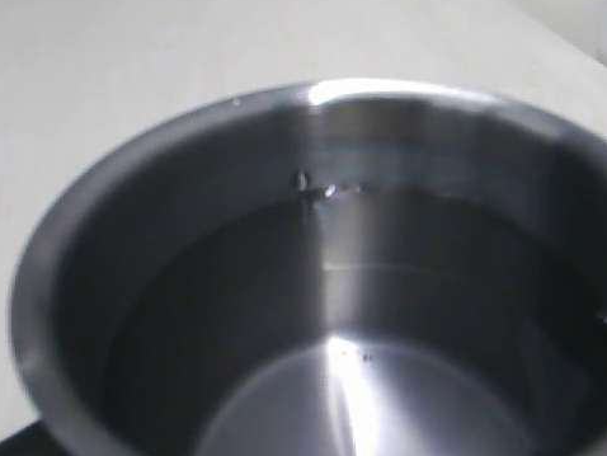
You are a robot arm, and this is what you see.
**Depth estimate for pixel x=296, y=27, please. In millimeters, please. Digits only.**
335

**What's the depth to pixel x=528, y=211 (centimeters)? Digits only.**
10.0

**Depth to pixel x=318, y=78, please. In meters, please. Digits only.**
0.286

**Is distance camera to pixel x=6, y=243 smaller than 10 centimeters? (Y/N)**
N.

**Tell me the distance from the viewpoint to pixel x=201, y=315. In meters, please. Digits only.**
0.113

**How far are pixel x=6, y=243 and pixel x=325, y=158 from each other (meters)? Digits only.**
0.139

